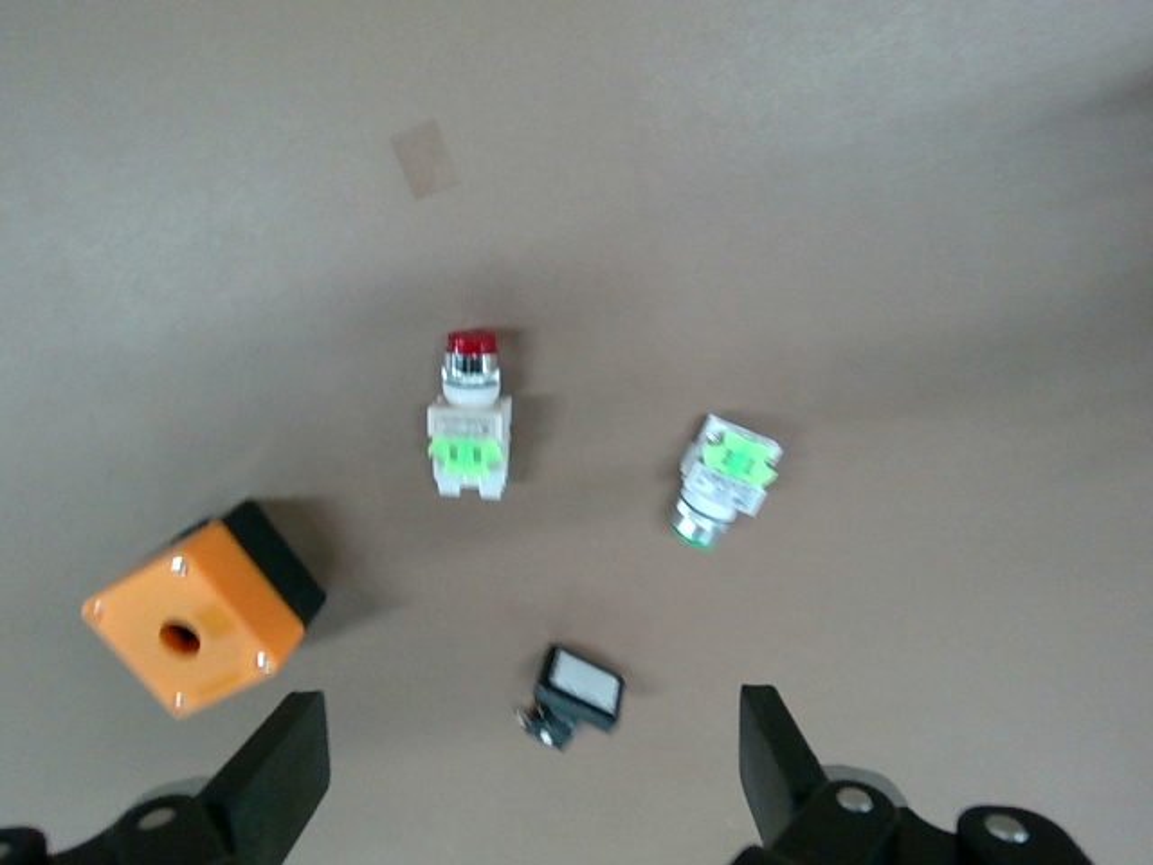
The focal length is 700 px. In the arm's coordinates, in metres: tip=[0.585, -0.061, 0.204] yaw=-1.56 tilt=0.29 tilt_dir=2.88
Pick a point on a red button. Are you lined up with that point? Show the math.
Red button: pixel (467, 422)
Going straight down, the gripper lands at: (593, 414)
Offset right in the image ≈ -0.059 m
Offset up in the image ≈ 0.005 m
Image right, in the arm's axes = (cos(yaw), sin(yaw)) = (cos(-1.56), sin(-1.56)) = (0.011, -1.000)
Image up, in the arm's axes = (-sin(yaw), cos(yaw)) = (1.000, 0.011)
Move = offset right × image right + offset up × image up = -0.059 × (0.011, -1.000) + 0.005 × (1.000, 0.011) = (0.004, 0.059) m
Goal = tip + move = (0.585, -0.061) + (0.004, 0.059) = (0.589, -0.002) m
Distance to move = √(0.004² + 0.059²) = 0.059 m
Lined up (within 0.02 m)? 0.059 ≥ 0.02, so no
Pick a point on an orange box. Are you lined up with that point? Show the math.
Orange box: pixel (199, 613)
Going straight down, the gripper lands at: (593, 414)
Offset right in the image ≈ -0.193 m
Offset up in the image ≈ -0.083 m
Image right, in the arm's axes = (cos(yaw), sin(yaw)) = (cos(-1.56), sin(-1.56)) = (0.011, -1.000)
Image up, in the arm's axes = (-sin(yaw), cos(yaw)) = (1.000, 0.011)
Move = offset right × image right + offset up × image up = -0.193 × (0.011, -1.000) + (-0.083) × (1.000, 0.011) = (-0.085, 0.192) m
Goal = tip + move = (0.585, -0.061) + (-0.085, 0.192) = (0.500, 0.131) m
Distance to move = √((-0.085)² + 0.192²) = 0.210 m
Lined up (within 0.02 m)? 0.210 ≥ 0.02, so no
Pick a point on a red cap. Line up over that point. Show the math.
Red cap: pixel (472, 343)
Going straight down, the gripper lands at: (593, 414)
Offset right in the image ≈ -0.056 m
Offset up in the image ≈ 0.043 m
Image right, in the arm's axes = (cos(yaw), sin(yaw)) = (cos(-1.56), sin(-1.56)) = (0.011, -1.000)
Image up, in the arm's axes = (-sin(yaw), cos(yaw)) = (1.000, 0.011)
Move = offset right × image right + offset up × image up = -0.056 × (0.011, -1.000) + 0.043 × (1.000, 0.011) = (0.042, 0.056) m
Goal = tip + move = (0.585, -0.061) + (0.042, 0.056) = (0.627, -0.005) m
Distance to move = √(0.042² + 0.056²) = 0.070 m
Lined up before the move (within 0.02 m)? 0.070 ≥ 0.02, so no
